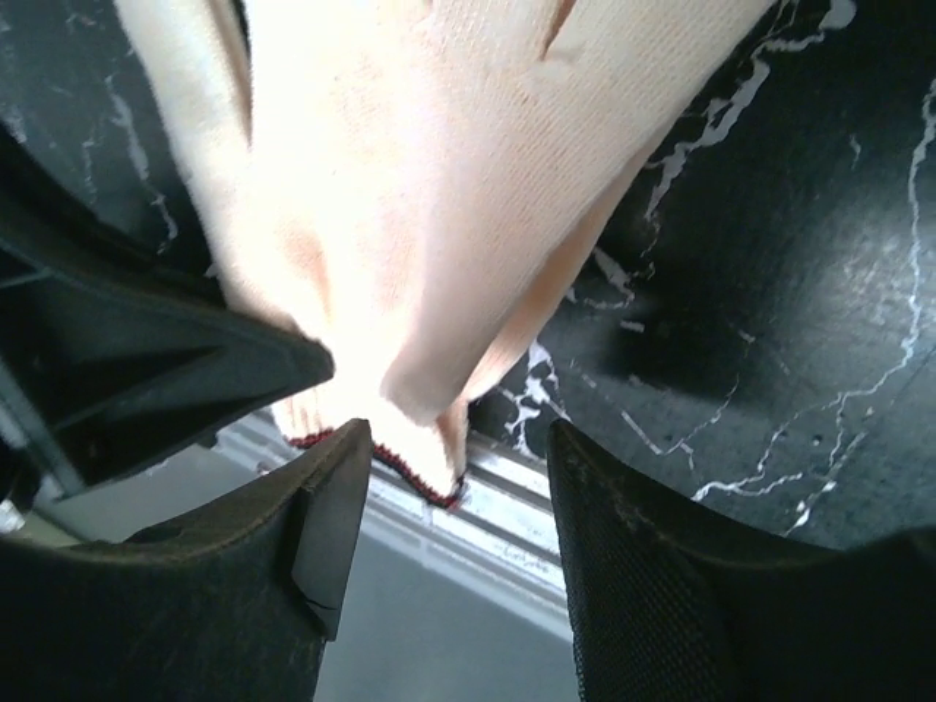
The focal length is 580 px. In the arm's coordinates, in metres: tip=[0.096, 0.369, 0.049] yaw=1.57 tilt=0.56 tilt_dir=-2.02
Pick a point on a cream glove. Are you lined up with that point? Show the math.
Cream glove: pixel (417, 167)
Where the gripper would land: (518, 361)
Gap right in the image ≈ -0.022 m
Gap up in the image ≈ 0.060 m
Image right, in the arm's axes = (cos(yaw), sin(yaw)) = (cos(1.57), sin(1.57)) = (0.001, 1.000)
Image up, in the arm's axes = (-sin(yaw), cos(yaw)) = (-1.000, 0.001)
Move = gap right × image right + gap up × image up = -0.022 × (0.001, 1.000) + 0.060 × (-1.000, 0.001) = (-0.060, -0.022) m
Target = tip + move = (0.096, 0.369) + (-0.060, -0.022) = (0.036, 0.347) m
Length of the move = √((-0.060)² + (-0.022)²) = 0.064 m
Lined up (within 0.02 m)? 0.064 ≥ 0.02, so no
